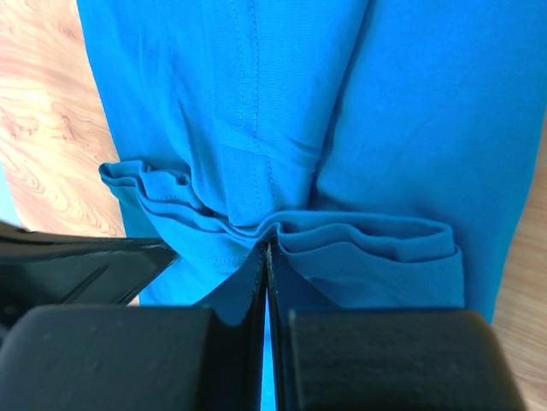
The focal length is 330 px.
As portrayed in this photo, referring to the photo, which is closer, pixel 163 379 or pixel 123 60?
pixel 163 379

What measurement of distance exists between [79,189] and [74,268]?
15.8cm

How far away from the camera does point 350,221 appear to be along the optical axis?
115mm

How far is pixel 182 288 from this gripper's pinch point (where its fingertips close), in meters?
0.10

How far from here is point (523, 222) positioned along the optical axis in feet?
0.29

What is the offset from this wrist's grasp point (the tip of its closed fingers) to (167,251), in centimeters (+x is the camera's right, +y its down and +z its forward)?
(-5.7, 0.7, 4.1)

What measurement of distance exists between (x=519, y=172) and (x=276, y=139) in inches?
2.89

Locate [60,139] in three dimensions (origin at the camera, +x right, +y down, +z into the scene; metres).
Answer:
(-0.192, -0.059, 0.300)

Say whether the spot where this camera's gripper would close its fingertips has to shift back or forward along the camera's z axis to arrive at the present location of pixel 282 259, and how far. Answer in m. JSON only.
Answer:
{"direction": "back", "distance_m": 0.031}

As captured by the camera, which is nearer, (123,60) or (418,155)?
(418,155)

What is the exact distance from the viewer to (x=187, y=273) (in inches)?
8.04

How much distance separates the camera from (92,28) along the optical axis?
16.8 centimetres

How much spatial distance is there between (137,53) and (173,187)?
66 millimetres

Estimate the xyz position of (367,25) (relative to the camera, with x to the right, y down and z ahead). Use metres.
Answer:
(0.029, -0.053, 0.097)

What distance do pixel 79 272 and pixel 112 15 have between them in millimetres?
130

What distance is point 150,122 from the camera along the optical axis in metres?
0.17

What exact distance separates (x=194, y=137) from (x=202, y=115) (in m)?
0.01

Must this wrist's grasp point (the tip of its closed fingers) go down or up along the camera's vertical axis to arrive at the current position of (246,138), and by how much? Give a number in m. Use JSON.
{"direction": "up", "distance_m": 0.045}

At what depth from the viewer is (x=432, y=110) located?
0.09m

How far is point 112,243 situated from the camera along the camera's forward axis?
7.17 inches

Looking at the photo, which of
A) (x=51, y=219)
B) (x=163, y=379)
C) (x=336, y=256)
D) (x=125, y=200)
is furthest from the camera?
(x=51, y=219)

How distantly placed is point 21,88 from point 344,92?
35.7cm

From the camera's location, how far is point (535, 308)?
0.09 m

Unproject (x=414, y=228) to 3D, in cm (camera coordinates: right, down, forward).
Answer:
(4.5, 0.8, 10.3)

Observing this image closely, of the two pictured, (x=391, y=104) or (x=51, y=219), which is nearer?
(x=391, y=104)

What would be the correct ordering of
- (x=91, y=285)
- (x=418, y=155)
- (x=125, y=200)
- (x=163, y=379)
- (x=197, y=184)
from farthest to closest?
1. (x=125, y=200)
2. (x=91, y=285)
3. (x=197, y=184)
4. (x=418, y=155)
5. (x=163, y=379)

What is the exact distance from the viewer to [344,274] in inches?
4.77
